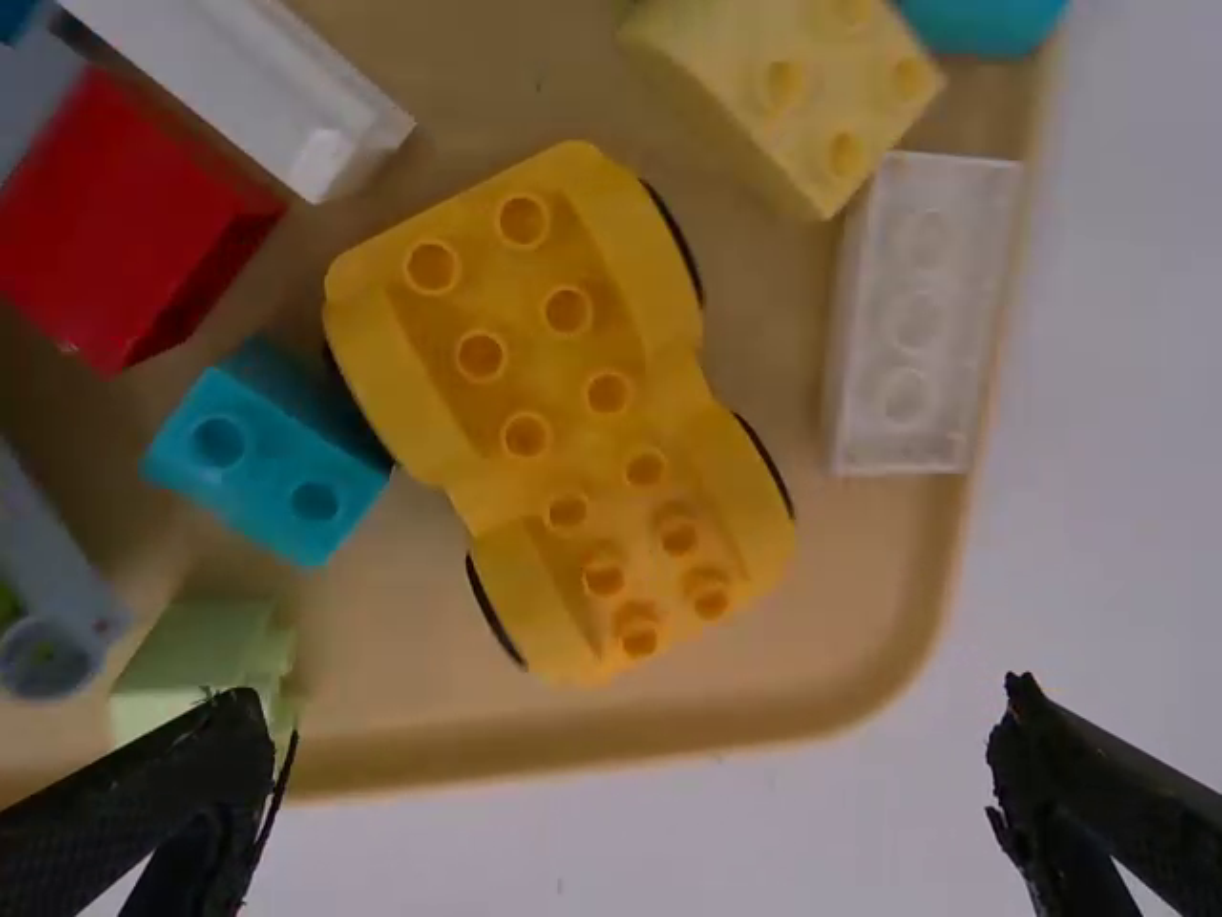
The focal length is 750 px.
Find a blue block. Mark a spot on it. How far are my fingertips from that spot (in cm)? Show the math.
Where the fingertips would meet: at (631, 736), depth: about 9.5 cm
Blue block: at (270, 453), depth: about 11.6 cm
Ahead = object depth - fingertip depth = 11.6 - 9.5 = 2.1 cm
Right of the fingertips: about -5.6 cm
Down from the fingertips: about -3.6 cm
Total distance = sqrt(ahead^2 + right^2 + down^2) = sqrt(2.1^2 + (-5.6)^2 + (-3.6)^2) = 7.0 cm
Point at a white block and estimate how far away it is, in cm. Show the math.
Location: (927, 316)
Edge pixels: (887, 475), (944, 155)
Span in pixels = sqrt((944 - 887)^2 + (475 - 155)^2) = 325 px
True span: about 6.5 cm
Depth = focal length * true span / span in pixels = 750 * 6.5 / 325 = 15.0 cm
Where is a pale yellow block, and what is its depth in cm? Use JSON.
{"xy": [793, 86], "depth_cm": 12.4}
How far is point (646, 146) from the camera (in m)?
0.14
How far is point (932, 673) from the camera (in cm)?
20.3
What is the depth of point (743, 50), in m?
0.12
